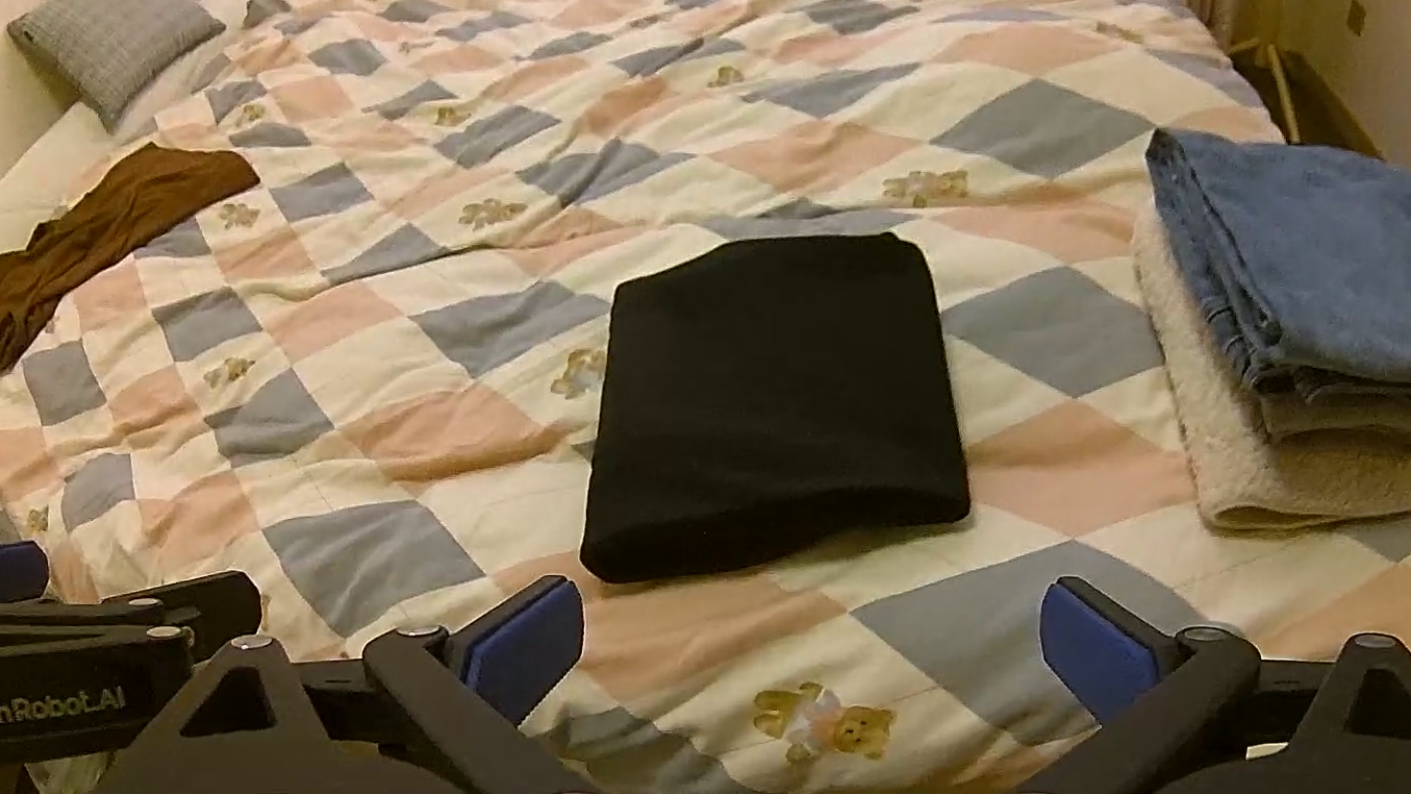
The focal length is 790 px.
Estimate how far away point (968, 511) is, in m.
0.47
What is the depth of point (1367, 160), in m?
0.50
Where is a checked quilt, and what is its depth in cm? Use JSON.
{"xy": [418, 371], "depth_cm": 63.3}
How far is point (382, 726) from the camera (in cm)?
7.4
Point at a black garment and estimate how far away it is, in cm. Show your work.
Location: (776, 396)
Edges: (597, 431), (949, 367)
Apparent size = √((949 - 597)² + (431 - 367)²) = 358 px
Real size ≈ 24.0 cm
Depth = focal length × real size / apparent size = 790 × 24.0 / 358 = 53.0 cm
